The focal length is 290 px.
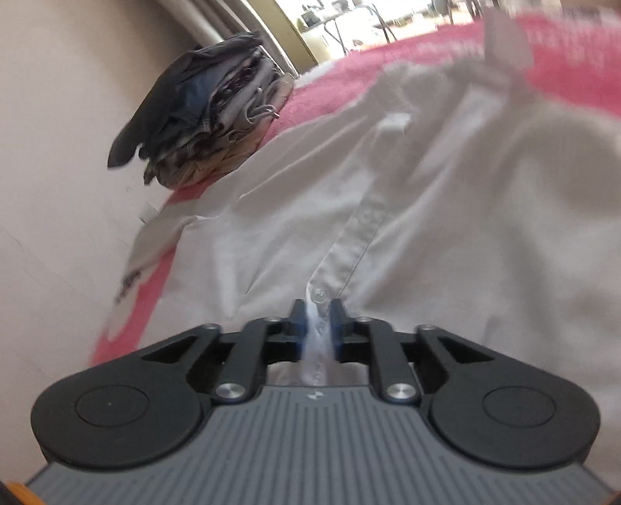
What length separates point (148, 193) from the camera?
1111 mm

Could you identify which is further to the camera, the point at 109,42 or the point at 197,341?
the point at 109,42

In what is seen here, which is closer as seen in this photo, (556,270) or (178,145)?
(556,270)

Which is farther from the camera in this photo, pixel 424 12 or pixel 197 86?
pixel 424 12

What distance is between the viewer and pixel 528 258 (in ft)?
0.387

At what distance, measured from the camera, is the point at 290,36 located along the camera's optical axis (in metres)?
1.504

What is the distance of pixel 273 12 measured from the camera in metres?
1.377

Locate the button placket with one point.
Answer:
(351, 249)

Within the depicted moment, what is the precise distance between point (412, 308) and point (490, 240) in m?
0.060

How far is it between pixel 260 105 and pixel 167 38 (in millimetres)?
1402

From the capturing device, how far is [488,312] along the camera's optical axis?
4.81 inches

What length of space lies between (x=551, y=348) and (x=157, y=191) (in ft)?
4.502

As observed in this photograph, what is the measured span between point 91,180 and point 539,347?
1320mm

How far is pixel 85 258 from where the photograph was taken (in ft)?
2.815

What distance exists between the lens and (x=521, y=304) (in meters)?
0.112

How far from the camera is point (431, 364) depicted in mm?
73

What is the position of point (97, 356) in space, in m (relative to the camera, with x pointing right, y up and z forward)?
(-0.355, -0.175, 0.342)

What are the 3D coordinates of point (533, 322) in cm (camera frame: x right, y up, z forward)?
(10.1, -3.5, 10.4)
